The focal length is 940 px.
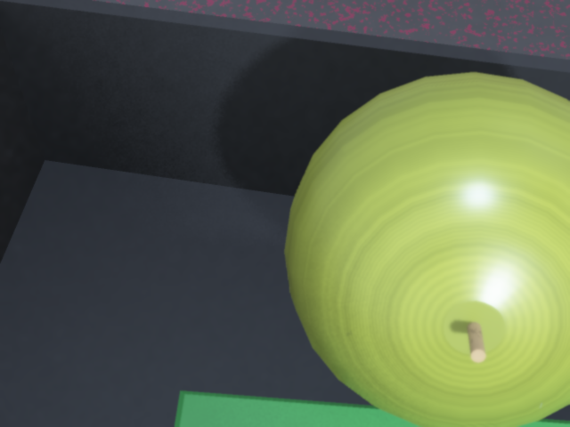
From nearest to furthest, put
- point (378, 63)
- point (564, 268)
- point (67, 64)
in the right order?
point (564, 268), point (378, 63), point (67, 64)

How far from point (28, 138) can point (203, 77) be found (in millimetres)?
69

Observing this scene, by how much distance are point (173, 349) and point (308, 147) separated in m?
0.075

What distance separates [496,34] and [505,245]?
1.393 metres

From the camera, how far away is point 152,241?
30.4 cm

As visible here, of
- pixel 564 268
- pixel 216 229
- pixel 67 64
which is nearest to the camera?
pixel 564 268

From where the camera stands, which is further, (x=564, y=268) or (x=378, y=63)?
(x=378, y=63)

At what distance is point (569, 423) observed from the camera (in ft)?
0.667

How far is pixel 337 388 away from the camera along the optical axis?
0.273 meters

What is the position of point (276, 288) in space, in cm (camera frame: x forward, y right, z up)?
(29.3, -0.3, -2.4)

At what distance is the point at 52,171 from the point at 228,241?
6.8cm

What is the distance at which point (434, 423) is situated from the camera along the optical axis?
19.0 centimetres

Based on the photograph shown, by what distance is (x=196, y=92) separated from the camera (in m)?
0.281

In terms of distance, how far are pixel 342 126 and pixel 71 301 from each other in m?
0.132

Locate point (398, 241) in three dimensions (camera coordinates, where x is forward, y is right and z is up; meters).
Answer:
(0.170, 0.021, -0.005)

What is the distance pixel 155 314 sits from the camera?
0.288m

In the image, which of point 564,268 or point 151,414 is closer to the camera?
point 564,268

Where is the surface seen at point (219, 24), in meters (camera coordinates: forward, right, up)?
(0.259, -0.018, 0.052)

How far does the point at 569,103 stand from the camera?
7.47 inches

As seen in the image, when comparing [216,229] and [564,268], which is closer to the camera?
[564,268]

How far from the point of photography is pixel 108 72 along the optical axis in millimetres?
281

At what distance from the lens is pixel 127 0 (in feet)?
5.067
